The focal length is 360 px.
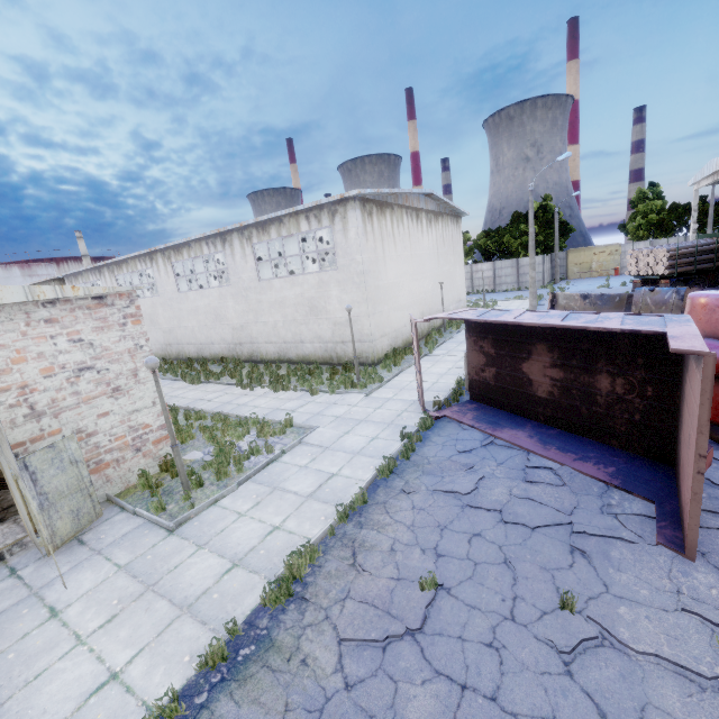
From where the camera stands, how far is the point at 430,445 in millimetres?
9516

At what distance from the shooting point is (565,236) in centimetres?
5025

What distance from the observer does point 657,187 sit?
51.7 meters

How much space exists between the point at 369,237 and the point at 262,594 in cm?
1526

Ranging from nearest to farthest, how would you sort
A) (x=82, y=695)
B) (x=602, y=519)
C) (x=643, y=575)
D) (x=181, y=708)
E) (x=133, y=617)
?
(x=181, y=708)
(x=82, y=695)
(x=643, y=575)
(x=133, y=617)
(x=602, y=519)

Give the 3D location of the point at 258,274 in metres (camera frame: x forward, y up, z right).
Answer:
(20.48, 4.83, -5.73)

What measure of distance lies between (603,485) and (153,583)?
8.47 m

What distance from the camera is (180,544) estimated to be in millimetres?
7039

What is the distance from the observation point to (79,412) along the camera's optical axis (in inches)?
336

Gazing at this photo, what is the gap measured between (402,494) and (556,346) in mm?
5131

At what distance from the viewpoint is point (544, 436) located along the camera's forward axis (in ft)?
29.3

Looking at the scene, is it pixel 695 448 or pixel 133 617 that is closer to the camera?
pixel 695 448

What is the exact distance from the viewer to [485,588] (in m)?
5.23

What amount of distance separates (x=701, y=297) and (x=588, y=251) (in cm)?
4604

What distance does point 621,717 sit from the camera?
11.9ft

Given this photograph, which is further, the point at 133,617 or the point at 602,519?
the point at 602,519

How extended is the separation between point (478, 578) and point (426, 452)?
3906 millimetres

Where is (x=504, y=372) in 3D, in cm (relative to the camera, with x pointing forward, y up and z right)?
(1032, -37, 418)

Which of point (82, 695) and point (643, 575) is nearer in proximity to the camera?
point (82, 695)

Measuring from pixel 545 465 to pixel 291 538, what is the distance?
5.52 metres

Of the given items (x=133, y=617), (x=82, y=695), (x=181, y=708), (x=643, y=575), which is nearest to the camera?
(x=181, y=708)

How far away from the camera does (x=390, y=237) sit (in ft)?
62.6

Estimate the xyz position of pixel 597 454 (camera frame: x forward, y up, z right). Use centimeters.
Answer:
(788, -208, 521)
